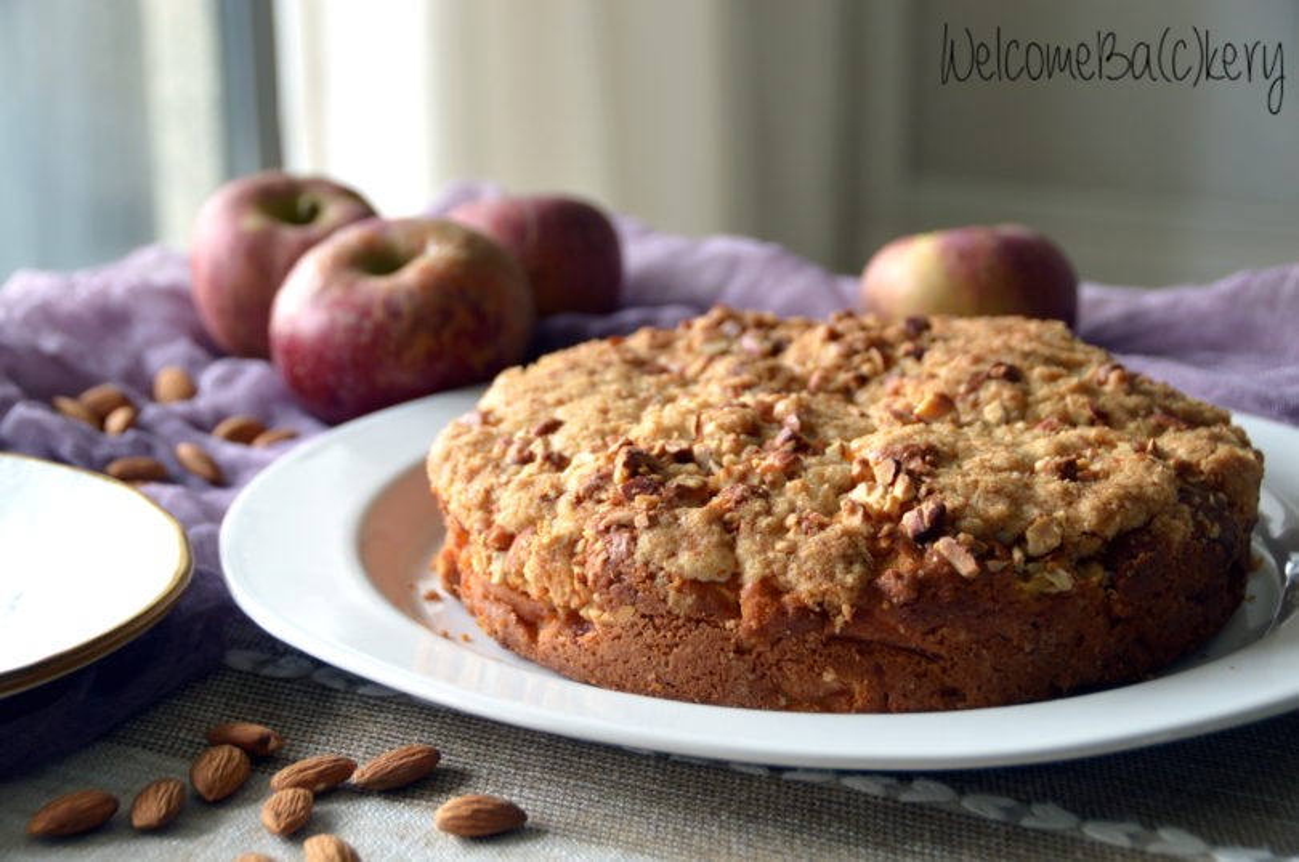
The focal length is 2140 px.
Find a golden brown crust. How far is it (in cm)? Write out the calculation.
Pixel: (845, 515)
Opposite edges: (441, 502), (1250, 521)
Apparent size = √((1250 - 441)² + (521 - 502)²) = 809 px
Actual size ≈ 19.5 cm
Distance from the camera = focal length · actual size / apparent size = 2140 · 19.5 / 809 = 51.6 cm
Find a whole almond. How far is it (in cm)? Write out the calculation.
Pixel: (72, 814)
Opposite edges: (28, 827), (116, 800)
Apparent size = √((116 - 28)² + (827 - 800)²) = 92 px
Actual size ≈ 2.1 cm
Distance from the camera = focal length · actual size / apparent size = 2140 · 2.1 / 92 = 48.8 cm
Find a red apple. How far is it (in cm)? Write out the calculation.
Pixel: (396, 314)
Opposite edges: (271, 346), (525, 282)
Apparent size = √((525 - 271)² + (346 - 282)²) = 262 px
Actual size ≈ 9.1 cm
Distance from the camera = focal length · actual size / apparent size = 2140 · 9.1 / 262 = 74.3 cm
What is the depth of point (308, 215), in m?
0.848
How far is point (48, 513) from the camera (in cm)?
58.6
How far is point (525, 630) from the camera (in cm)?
53.1
